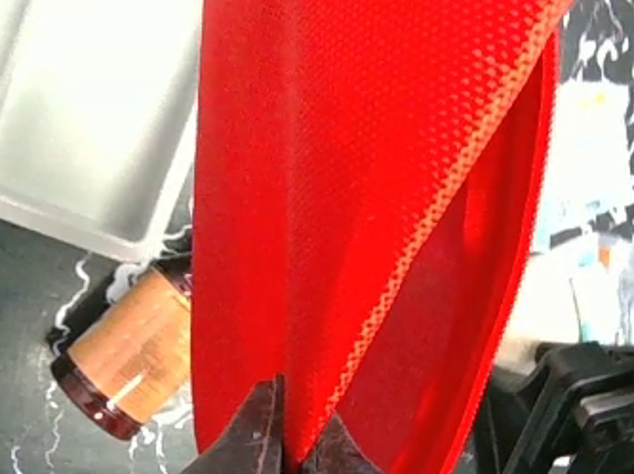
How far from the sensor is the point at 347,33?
100 mm

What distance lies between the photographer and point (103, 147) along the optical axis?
1.015ft

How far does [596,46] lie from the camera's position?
1.282 feet

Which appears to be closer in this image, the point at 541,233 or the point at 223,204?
the point at 223,204

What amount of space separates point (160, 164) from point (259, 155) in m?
0.189

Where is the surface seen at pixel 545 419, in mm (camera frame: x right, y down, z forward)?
(80, 64, 257)

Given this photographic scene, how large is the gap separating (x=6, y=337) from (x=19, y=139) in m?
0.081

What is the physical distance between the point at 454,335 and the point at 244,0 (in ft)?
0.253

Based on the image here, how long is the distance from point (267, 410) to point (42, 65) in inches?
8.79

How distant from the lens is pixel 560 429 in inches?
10.20

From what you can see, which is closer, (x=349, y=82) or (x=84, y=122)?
(x=349, y=82)

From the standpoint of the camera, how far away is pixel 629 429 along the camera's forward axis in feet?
0.793

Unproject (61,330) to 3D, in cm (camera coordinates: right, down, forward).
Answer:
(-10.9, 4.0, 31.3)

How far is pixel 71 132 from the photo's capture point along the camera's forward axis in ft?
1.000

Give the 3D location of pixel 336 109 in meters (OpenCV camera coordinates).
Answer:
(0.002, -0.017, 0.101)

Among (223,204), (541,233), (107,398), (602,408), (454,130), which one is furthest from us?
(541,233)

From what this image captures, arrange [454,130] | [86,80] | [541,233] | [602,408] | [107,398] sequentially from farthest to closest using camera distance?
[541,233] → [86,80] → [107,398] → [602,408] → [454,130]

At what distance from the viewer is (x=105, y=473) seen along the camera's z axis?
1.070 ft

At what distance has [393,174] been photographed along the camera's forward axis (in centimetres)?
9.2

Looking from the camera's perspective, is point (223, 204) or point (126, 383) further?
point (126, 383)

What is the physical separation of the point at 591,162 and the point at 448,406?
0.263 meters

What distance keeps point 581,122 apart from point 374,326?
12.47 inches

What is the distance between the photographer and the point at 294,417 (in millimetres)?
104
